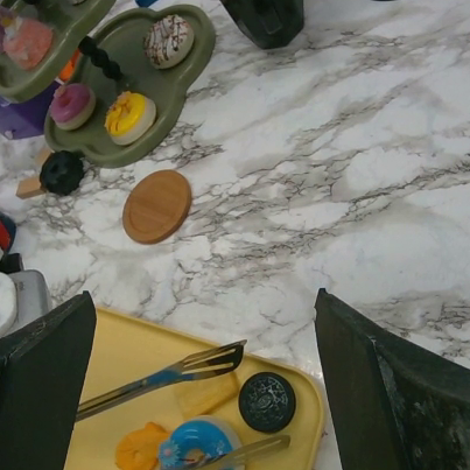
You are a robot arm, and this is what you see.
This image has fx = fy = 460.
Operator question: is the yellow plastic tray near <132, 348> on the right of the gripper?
No
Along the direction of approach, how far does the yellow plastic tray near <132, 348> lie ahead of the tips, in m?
0.136
